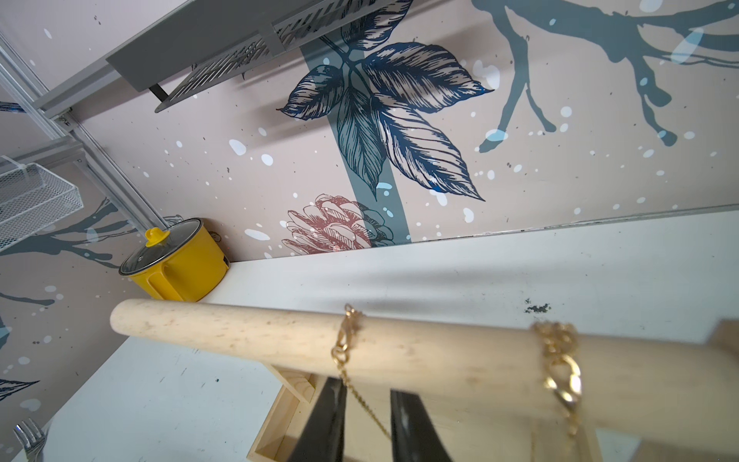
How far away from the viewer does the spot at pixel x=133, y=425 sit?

38.3 centimetres

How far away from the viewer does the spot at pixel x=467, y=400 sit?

6.5 centimetres

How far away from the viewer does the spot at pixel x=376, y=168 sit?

46.5 centimetres

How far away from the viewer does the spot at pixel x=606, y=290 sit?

31.1 centimetres

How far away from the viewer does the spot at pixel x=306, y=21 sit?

24.2 centimetres

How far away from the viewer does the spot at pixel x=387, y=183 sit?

47.5 centimetres

